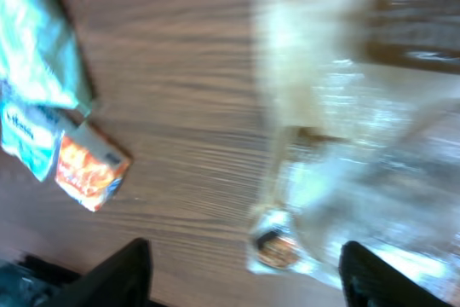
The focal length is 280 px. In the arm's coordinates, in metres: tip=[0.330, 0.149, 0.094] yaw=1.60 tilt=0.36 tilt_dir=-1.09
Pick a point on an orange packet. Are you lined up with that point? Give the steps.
Orange packet: at (94, 165)
Where the gripper would land: (305, 125)
Gap right in the image ~ -0.172 m
Gap up in the image ~ -0.058 m
Image right, in the arm's axes = (cos(yaw), sin(yaw)) = (cos(1.60), sin(1.60)) = (-0.029, 1.000)
Image up, in the arm's axes = (-sin(yaw), cos(yaw)) = (-1.000, -0.029)
Move = gap right * image right + gap up * image up = -0.172 * (-0.029, 1.000) + (-0.058) * (-1.000, -0.029) = (0.063, -0.170) m
Goal = tip + move = (0.330, 0.149) + (0.063, -0.170) = (0.393, -0.021) m
Length of the move = sqrt(0.063**2 + (-0.170)**2) = 0.181 m
Lined up (within 0.02 m)? 0.181 >= 0.02, so no
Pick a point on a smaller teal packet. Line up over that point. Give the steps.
Smaller teal packet: at (35, 124)
Where the gripper would land: (305, 125)
Gap right in the image ~ -0.226 m
Gap up in the image ~ -0.029 m
Image right, in the arm's axes = (cos(yaw), sin(yaw)) = (cos(1.60), sin(1.60)) = (-0.029, 1.000)
Image up, in the arm's axes = (-sin(yaw), cos(yaw)) = (-1.000, -0.029)
Move = gap right * image right + gap up * image up = -0.226 * (-0.029, 1.000) + (-0.029) * (-1.000, -0.029) = (0.036, -0.225) m
Goal = tip + move = (0.330, 0.149) + (0.036, -0.225) = (0.366, -0.076) m
Length of the move = sqrt(0.036**2 + (-0.225)**2) = 0.228 m
Lined up to begin with (within 0.02 m)? 0.228 >= 0.02, so no
